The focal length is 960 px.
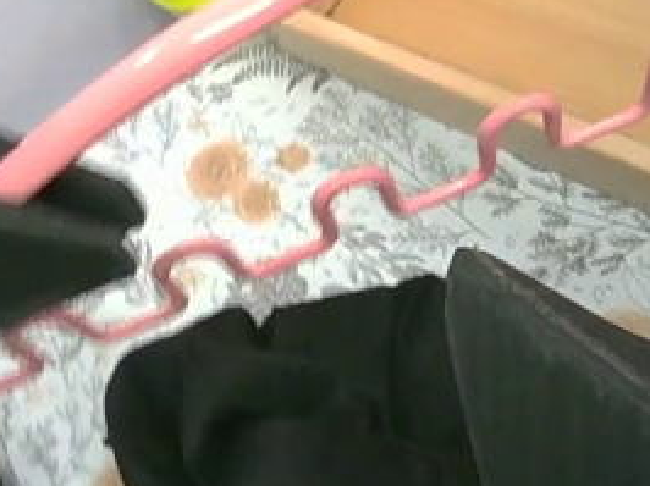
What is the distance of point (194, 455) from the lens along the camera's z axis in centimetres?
38.4

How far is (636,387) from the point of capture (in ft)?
0.32

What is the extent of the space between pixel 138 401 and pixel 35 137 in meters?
0.23

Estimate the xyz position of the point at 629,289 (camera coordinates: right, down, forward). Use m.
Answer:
(0.160, 0.023, 0.545)

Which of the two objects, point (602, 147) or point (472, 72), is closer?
point (602, 147)

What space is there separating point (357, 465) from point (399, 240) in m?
0.23

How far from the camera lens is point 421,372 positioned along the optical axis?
537 millimetres

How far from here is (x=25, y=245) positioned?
0.20m

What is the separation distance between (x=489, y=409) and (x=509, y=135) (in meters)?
0.46

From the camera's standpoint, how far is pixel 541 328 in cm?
11.7

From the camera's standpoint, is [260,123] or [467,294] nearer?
[467,294]

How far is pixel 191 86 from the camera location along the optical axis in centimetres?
69.5

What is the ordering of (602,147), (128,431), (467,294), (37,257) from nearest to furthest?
(467,294) < (37,257) < (128,431) < (602,147)

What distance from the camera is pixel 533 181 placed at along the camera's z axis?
22.96 inches

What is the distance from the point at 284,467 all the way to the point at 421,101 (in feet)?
0.96

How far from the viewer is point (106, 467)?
1.970ft

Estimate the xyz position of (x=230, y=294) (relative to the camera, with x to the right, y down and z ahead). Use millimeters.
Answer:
(-61, 32, 618)

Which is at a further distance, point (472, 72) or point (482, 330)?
point (472, 72)

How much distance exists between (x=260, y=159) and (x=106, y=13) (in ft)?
0.62

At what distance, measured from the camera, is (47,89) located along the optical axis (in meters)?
0.74

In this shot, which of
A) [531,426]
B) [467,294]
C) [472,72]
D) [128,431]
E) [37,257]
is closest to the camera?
[531,426]

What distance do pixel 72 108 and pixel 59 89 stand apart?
593 millimetres

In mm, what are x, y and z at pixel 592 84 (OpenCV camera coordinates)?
(156, -95, 589)
